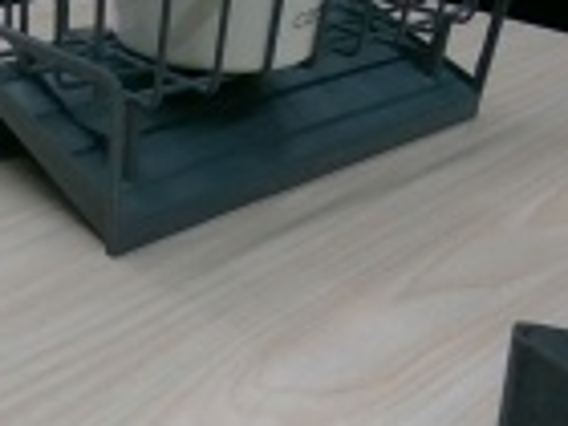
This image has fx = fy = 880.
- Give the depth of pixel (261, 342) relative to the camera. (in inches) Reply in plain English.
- The scene depth at pixel (261, 342) is 10.6 inches.
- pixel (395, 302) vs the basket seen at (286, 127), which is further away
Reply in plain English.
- Checking pixel (395, 302) against the basket seen at (286, 127), the farther from the camera turns out to be the basket seen at (286, 127).
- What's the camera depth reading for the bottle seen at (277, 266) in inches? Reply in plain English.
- I can't find the bottle in this picture.
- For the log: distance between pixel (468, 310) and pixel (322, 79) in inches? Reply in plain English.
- Measured point to point, pixel (468, 310) and pixel (322, 79) are 6.0 inches apart.
